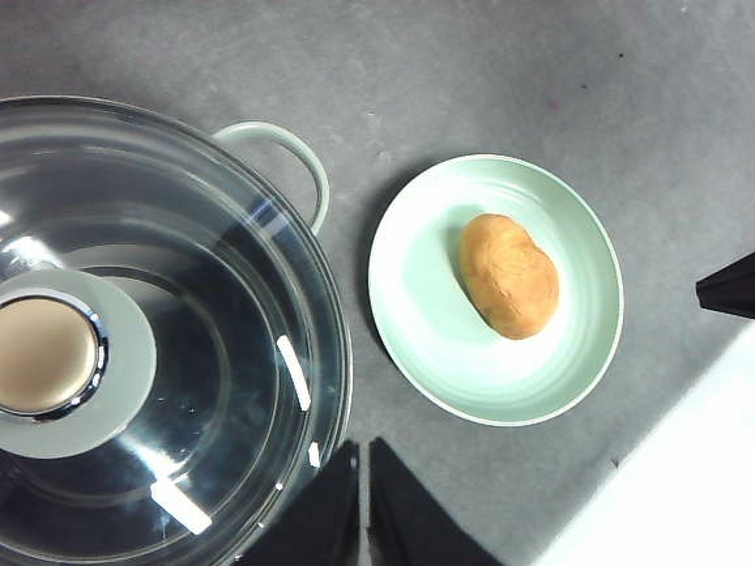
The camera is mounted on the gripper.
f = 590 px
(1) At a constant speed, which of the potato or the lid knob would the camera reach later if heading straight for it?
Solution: The potato.
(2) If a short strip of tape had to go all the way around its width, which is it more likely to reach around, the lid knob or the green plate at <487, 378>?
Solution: The lid knob.
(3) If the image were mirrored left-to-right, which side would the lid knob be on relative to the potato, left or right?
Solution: Right.
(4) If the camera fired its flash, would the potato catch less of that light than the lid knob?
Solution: Yes.
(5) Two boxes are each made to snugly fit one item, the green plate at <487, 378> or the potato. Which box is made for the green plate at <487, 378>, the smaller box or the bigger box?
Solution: The bigger box.
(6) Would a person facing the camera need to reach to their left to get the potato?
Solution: Yes.
